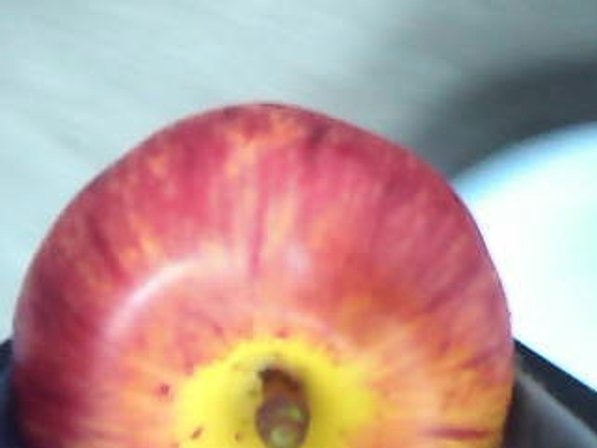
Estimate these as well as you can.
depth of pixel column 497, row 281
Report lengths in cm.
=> 11.5 cm
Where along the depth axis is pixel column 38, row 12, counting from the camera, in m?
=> 0.266 m
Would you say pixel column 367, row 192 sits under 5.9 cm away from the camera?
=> Nope
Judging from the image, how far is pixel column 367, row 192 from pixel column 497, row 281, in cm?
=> 2.4 cm
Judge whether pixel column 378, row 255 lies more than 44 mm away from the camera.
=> Yep
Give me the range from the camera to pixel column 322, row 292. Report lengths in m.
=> 0.100 m
